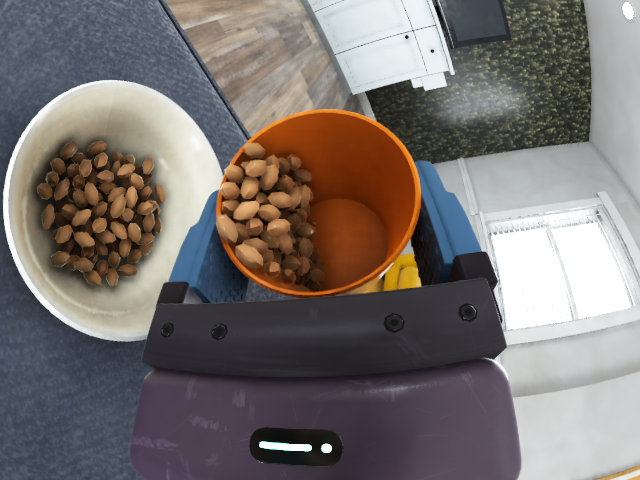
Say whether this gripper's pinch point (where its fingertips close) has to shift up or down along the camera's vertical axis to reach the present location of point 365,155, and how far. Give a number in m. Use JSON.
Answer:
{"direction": "up", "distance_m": 0.025}

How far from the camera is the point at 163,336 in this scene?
6.9 centimetres

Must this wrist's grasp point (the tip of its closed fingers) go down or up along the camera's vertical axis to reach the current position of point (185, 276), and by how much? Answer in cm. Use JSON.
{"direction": "down", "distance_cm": 2.8}

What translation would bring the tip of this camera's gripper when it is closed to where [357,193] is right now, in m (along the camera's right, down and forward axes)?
(0.022, -0.013, 0.043)

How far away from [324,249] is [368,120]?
3.56 inches

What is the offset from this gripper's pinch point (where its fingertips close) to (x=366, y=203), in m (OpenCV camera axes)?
(0.028, -0.007, 0.048)

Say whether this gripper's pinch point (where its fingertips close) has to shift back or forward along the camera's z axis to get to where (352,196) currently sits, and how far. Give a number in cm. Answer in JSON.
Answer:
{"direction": "forward", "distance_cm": 5.0}

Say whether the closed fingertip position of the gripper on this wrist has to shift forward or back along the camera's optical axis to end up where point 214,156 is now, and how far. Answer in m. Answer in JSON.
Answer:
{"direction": "forward", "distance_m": 0.020}

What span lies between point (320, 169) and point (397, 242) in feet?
0.201

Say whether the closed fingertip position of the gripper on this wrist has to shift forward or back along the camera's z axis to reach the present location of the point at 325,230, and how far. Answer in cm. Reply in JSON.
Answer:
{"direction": "forward", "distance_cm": 5.2}

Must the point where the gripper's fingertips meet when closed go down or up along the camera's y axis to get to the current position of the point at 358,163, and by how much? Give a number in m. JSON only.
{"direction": "up", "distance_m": 0.024}

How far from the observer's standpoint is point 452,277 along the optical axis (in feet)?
0.255

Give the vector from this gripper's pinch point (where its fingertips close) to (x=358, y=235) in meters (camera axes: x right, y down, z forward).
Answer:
(0.023, 0.013, 0.047)

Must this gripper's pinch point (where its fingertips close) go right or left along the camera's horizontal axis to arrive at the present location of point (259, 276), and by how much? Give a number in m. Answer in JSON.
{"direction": "left", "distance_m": 0.024}

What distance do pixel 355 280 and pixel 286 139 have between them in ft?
0.299

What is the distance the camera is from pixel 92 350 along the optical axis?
0.364 feet

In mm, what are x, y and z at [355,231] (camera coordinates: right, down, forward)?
(22, -5, 179)

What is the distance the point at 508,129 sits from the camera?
2201mm

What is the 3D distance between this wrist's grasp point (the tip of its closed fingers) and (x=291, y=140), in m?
0.035

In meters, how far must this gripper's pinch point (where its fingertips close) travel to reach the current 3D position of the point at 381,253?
0.060
